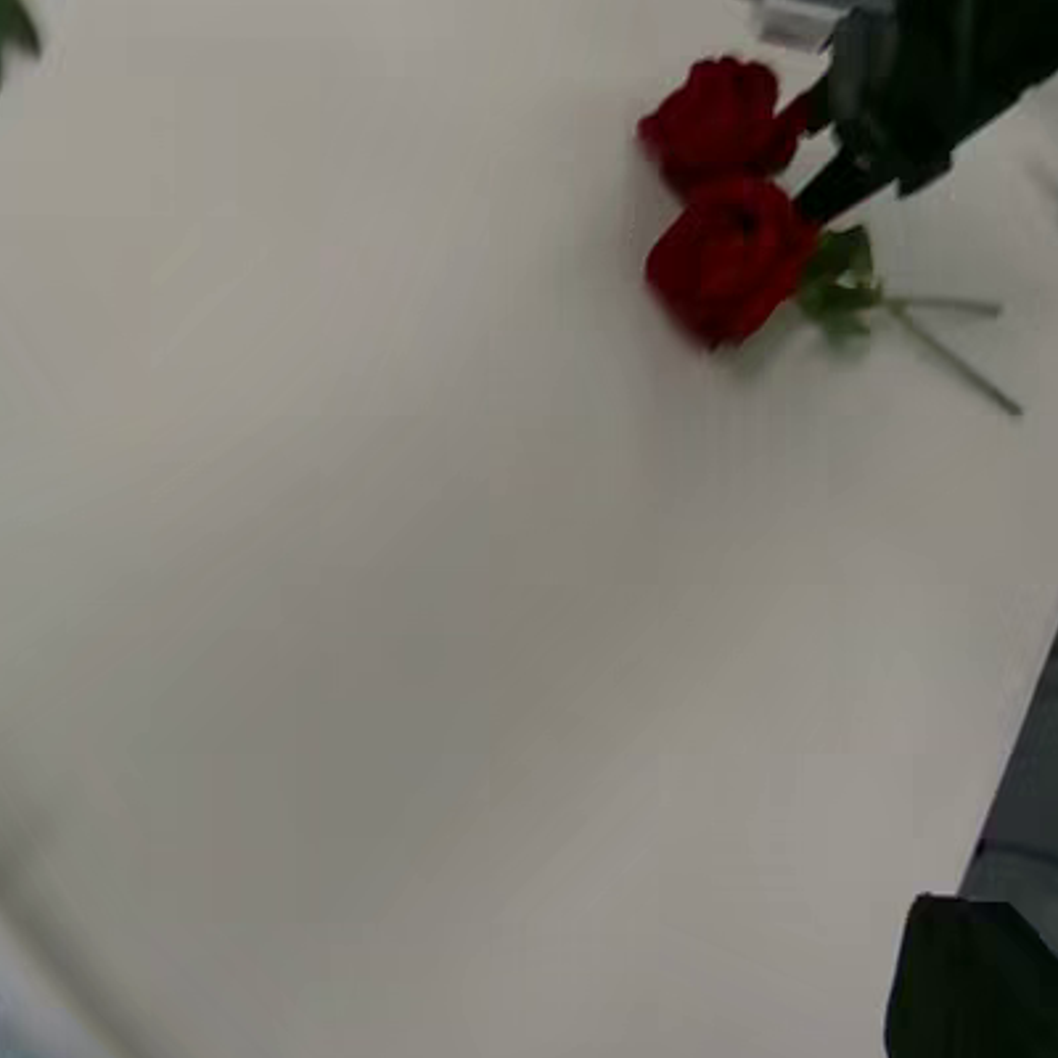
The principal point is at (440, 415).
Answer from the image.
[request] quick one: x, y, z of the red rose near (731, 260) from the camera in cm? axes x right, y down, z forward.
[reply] (14.4, -7.8, 51.7)
